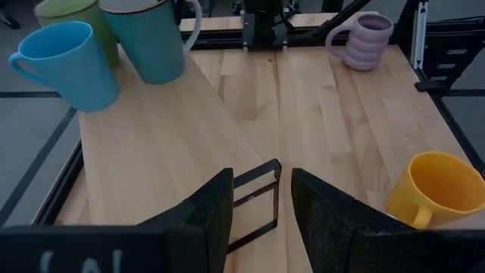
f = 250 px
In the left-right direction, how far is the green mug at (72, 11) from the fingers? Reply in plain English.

The off-center distance of the green mug at (72, 11) from the gripper centerline is 10.1 in left.

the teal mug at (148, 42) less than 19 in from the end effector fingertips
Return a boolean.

true

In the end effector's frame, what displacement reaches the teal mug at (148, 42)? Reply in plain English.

The fingertips will meet the teal mug at (148, 42) after a gripper-frame move of 5.6 in left, 2.6 in up and 10.2 in forward.

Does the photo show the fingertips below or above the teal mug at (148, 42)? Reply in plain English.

In the photo, the fingertips are below the teal mug at (148, 42).

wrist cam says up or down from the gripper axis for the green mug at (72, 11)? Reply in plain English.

To be aimed dead at the green mug at (72, 11), I should move in my camera view up.

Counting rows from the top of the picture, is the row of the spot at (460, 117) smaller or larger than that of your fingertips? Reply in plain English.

The row number is smaller for the spot at (460, 117).

